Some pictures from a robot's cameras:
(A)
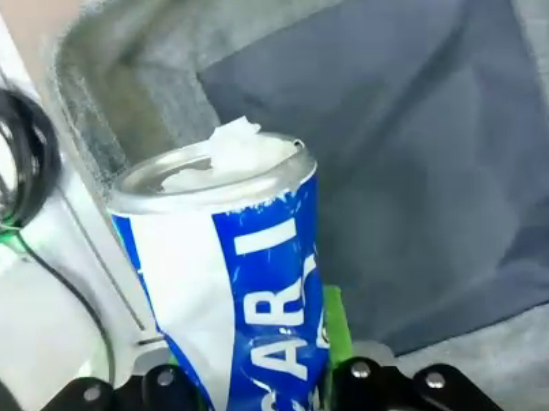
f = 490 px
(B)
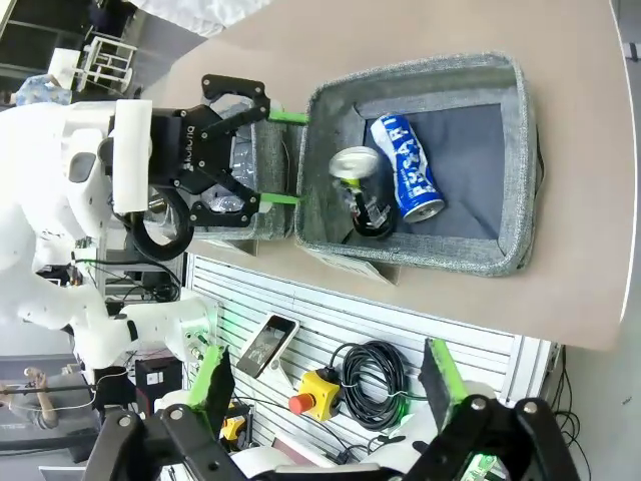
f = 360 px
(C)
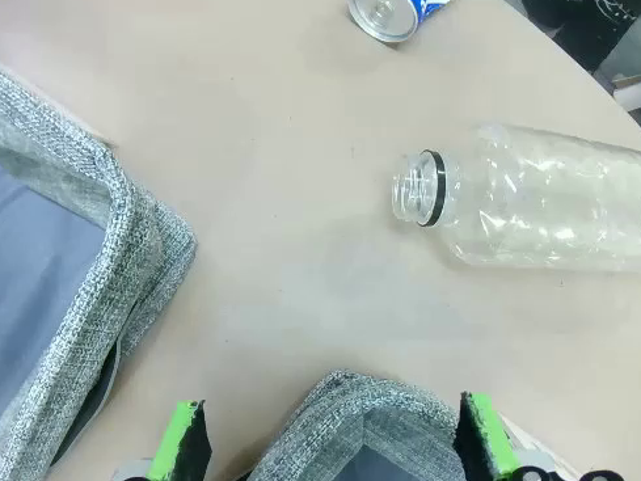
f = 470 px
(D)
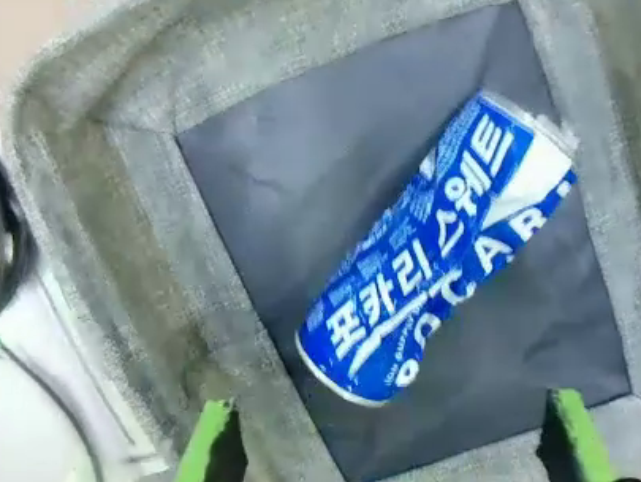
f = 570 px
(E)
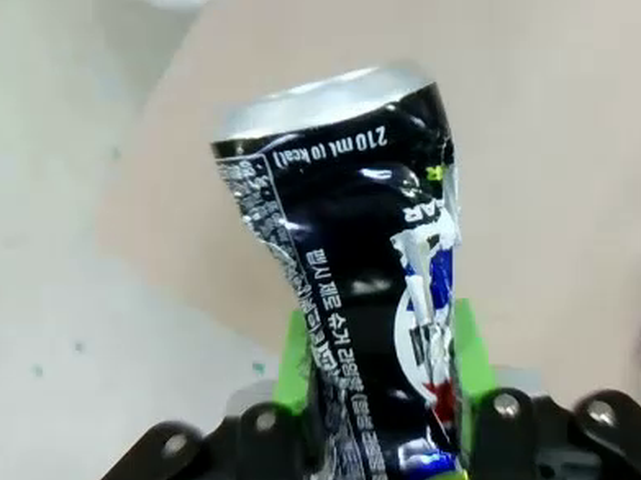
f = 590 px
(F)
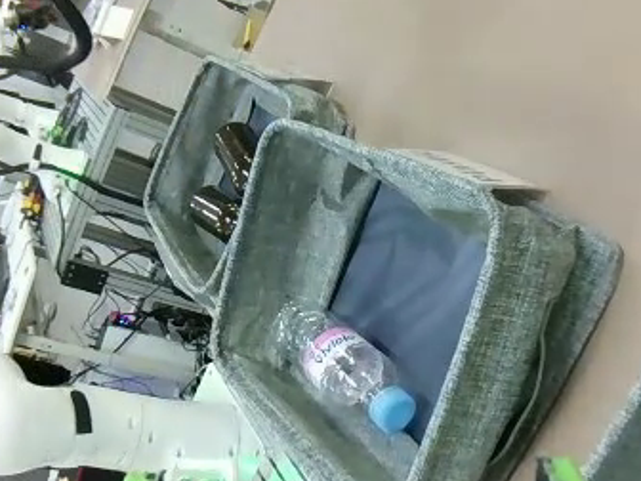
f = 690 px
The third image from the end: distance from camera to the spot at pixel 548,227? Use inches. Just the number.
9.5

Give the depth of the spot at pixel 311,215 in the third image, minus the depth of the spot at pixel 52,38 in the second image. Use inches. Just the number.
-121.5

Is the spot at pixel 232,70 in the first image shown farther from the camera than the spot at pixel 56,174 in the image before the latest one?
no

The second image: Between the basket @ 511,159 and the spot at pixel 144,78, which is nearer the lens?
basket @ 511,159

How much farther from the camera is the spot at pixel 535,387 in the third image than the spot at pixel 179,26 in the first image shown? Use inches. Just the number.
2.2

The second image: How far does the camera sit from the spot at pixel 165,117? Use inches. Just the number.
10.5

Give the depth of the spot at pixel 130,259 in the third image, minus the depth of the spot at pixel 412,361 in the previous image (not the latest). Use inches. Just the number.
1.8

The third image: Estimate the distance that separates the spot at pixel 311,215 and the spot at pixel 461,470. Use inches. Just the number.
6.9

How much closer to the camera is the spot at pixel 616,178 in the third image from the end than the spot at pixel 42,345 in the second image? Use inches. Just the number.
157.1

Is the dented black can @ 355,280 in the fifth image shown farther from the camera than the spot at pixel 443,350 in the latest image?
no

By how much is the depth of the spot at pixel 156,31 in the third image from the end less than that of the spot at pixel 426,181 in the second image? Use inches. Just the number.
8.4

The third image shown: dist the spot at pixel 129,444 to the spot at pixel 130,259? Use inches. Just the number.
5.1

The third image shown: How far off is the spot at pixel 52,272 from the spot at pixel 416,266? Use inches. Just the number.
8.6

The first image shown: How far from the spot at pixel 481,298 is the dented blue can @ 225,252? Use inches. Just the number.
8.8

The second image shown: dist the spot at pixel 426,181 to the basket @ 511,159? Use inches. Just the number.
4.1

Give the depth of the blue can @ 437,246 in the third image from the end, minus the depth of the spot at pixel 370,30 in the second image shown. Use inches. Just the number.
-11.6

